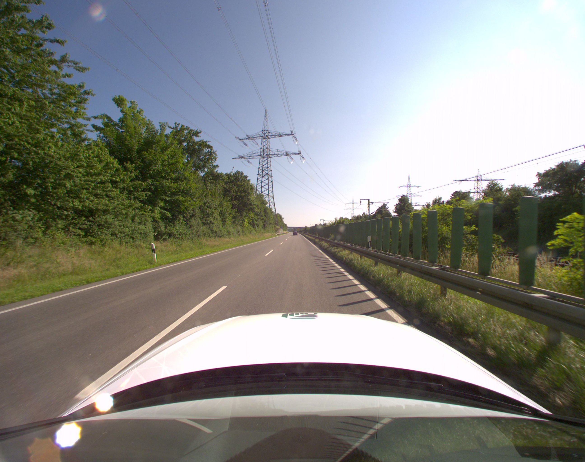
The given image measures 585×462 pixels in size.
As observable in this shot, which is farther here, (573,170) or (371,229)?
(573,170)

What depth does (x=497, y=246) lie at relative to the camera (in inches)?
288

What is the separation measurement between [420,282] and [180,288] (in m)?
6.35

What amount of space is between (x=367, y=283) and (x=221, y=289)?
4.02 meters

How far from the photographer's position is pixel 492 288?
3043mm

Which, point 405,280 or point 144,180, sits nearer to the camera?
point 405,280

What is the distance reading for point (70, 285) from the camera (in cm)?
627

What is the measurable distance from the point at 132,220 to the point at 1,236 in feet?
19.9

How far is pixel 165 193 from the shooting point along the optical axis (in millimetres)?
19215

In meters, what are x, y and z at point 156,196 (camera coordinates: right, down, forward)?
(-10.79, -2.55, 16.90)

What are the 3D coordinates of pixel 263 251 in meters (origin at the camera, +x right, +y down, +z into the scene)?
(-2.53, 1.67, 16.84)

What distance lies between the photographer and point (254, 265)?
1001cm

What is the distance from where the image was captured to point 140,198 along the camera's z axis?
55.4 ft

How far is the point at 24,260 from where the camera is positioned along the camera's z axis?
759 cm

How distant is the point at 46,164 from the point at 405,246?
14.2m

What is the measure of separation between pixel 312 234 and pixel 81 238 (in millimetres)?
36125

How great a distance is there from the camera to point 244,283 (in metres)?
6.60

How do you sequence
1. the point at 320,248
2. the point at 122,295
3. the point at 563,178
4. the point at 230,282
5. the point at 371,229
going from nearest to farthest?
the point at 122,295 → the point at 230,282 → the point at 371,229 → the point at 320,248 → the point at 563,178

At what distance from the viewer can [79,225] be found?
11104 millimetres

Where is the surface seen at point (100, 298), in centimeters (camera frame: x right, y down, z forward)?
(-465, 160, 518)

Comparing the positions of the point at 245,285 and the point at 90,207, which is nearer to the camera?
the point at 245,285

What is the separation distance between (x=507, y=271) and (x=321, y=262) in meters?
6.48

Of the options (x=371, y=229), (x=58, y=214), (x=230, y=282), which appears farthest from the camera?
(x=58, y=214)
